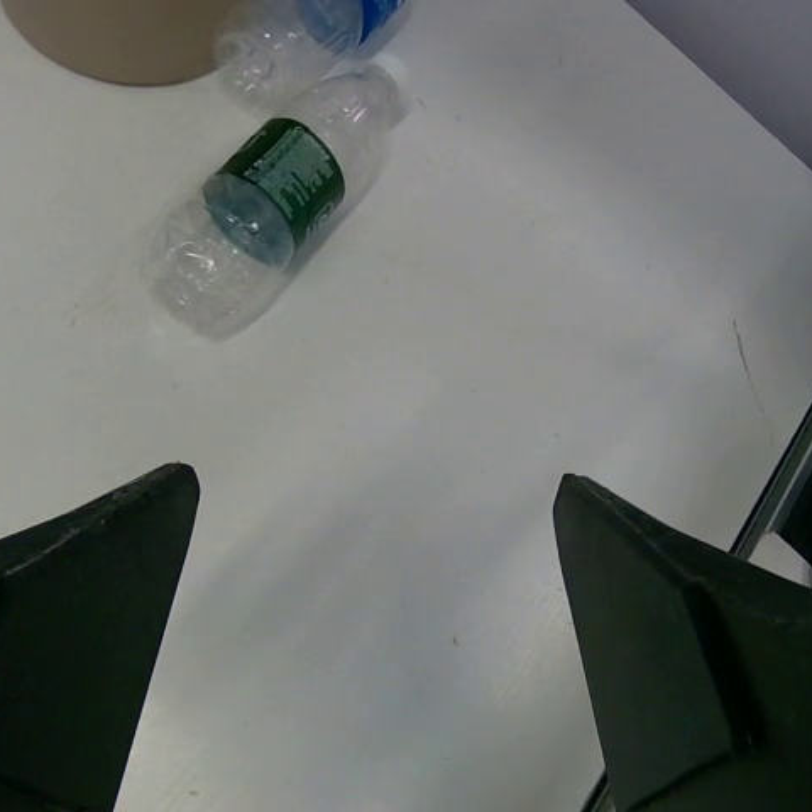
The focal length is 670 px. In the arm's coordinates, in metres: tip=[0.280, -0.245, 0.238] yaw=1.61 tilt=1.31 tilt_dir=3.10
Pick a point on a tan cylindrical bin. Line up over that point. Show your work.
Tan cylindrical bin: at (115, 41)
Where the gripper would land: (272, 610)
Gap right in the image ≈ -0.126 m
Gap up in the image ≈ 0.318 m
Image right, in the arm's axes = (cos(yaw), sin(yaw)) = (cos(1.61), sin(1.61)) = (-0.039, 0.999)
Image up, in the arm's axes = (-sin(yaw), cos(yaw)) = (-0.999, -0.039)
Move = gap right · image right + gap up · image up = -0.126 · (-0.039, 0.999) + 0.318 · (-0.999, -0.039) = (-0.313, -0.138) m
Target = tip + move = (0.280, -0.245) + (-0.313, -0.138) = (-0.033, -0.383) m
Distance to move = √((-0.313)² + (-0.138)²) = 0.342 m
Already lined up (within 0.02 m)? 0.342 ≥ 0.02, so no
